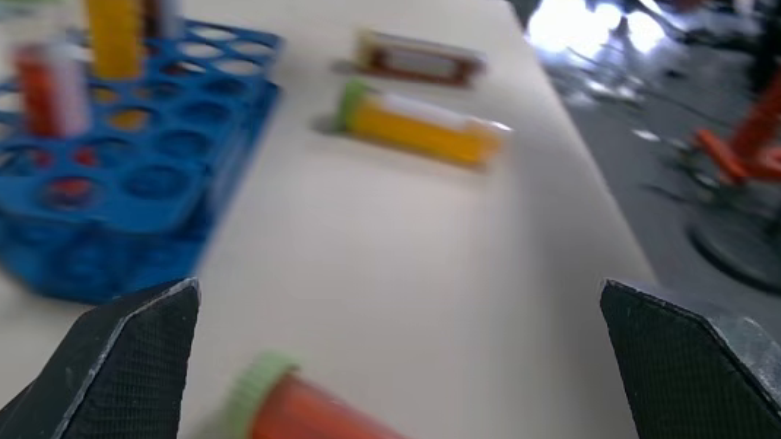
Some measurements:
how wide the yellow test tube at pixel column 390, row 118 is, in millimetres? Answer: 32 millimetres
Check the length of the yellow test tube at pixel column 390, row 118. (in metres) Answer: 0.109 metres
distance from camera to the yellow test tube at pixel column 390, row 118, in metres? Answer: 0.389 metres
